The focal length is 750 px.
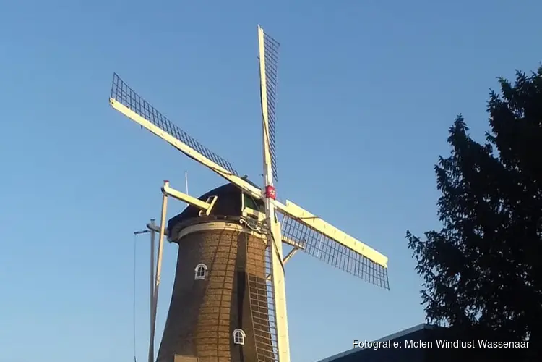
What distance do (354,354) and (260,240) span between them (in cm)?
404

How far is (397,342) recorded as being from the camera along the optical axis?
18000mm

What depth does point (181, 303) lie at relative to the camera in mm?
20312

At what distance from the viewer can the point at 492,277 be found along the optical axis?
1456 centimetres

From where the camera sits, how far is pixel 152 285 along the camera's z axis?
20109 millimetres

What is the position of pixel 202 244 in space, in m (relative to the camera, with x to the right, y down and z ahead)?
(-1.87, 1.73, 20.36)

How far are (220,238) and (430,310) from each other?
684 centimetres

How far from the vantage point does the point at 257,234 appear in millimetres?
20781

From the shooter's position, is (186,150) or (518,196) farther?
(186,150)

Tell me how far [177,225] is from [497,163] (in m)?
9.38

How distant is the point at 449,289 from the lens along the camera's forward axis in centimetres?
1516

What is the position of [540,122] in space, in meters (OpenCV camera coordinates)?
(5.47, -1.18, 15.14)

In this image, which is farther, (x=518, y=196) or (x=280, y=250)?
(x=280, y=250)

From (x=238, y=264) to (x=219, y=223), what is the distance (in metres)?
1.24

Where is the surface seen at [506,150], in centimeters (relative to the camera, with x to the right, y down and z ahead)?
(489, -62, 1549)

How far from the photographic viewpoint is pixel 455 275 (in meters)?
15.2

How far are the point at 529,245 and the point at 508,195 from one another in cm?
143

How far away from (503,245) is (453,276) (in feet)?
4.12

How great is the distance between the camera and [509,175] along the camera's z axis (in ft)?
49.5

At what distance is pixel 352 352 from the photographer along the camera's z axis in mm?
19562
